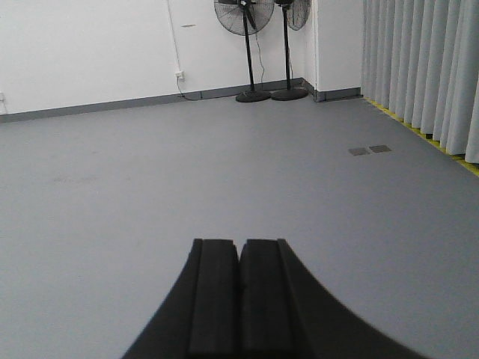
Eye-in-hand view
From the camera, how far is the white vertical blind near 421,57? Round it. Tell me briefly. Depth: 225 cm.
